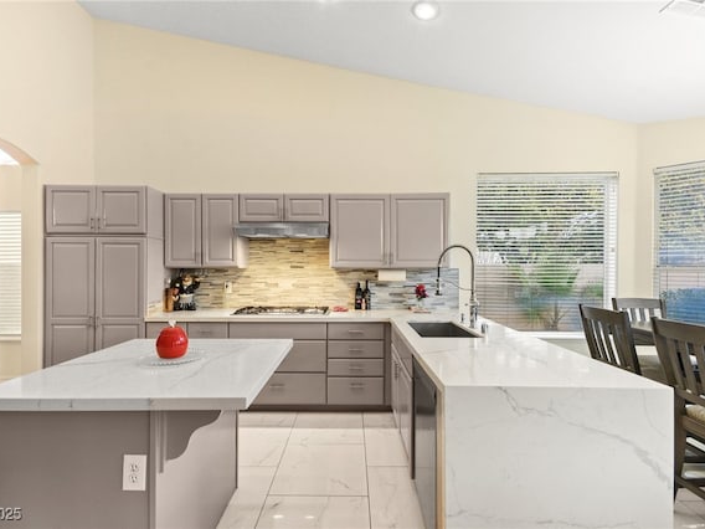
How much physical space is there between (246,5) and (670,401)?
3.87 meters

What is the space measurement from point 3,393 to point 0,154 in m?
4.06

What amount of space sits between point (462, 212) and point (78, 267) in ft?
12.3

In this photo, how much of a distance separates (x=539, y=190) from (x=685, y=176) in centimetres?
131

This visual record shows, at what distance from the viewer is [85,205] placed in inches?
138

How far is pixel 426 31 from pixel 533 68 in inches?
40.6

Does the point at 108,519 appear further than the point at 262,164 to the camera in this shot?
No

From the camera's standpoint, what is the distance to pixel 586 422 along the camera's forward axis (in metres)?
1.38

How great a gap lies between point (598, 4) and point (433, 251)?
220 centimetres

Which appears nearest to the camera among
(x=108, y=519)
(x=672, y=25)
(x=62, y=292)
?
(x=108, y=519)

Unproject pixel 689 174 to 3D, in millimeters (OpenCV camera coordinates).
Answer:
(3265, -872, 3780)

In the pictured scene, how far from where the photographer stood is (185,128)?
4084mm

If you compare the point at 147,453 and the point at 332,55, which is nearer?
the point at 147,453

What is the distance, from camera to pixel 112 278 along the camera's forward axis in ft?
11.5

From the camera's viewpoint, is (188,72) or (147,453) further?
(188,72)

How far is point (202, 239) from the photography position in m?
3.81

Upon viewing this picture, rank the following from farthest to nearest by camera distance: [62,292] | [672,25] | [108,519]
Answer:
1. [62,292]
2. [672,25]
3. [108,519]

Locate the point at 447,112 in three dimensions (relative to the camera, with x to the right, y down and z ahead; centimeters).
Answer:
(100, -160, 408)

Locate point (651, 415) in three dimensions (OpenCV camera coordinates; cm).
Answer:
(104, 53, 136)

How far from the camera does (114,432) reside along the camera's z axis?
139 cm

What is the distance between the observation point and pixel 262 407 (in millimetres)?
3550

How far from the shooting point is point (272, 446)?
2.93 meters

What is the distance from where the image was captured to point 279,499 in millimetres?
2269
